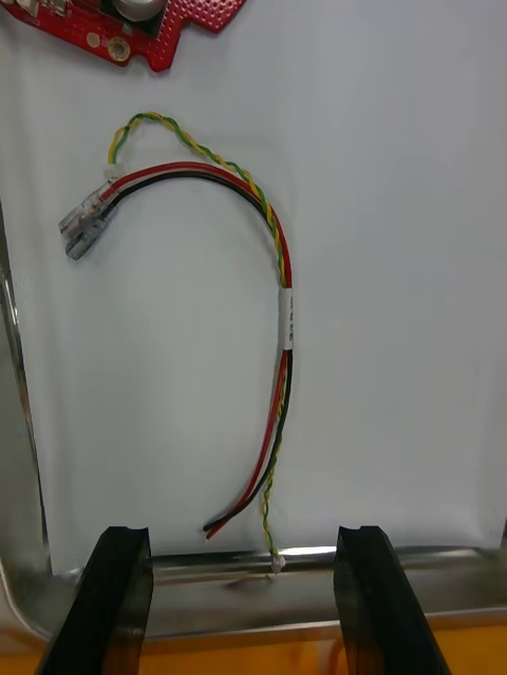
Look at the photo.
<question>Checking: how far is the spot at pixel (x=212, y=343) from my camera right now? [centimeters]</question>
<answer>15.7 centimeters.</answer>
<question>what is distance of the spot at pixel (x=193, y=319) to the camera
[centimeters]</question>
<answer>15.3 centimeters.</answer>
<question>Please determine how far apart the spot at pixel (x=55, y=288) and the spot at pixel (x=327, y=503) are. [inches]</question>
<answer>5.7 inches.</answer>
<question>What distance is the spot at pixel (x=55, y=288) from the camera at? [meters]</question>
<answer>0.145 meters.</answer>
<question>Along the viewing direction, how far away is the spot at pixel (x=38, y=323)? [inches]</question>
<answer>5.8 inches.</answer>
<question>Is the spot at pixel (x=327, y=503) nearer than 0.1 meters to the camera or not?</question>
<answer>No.</answer>
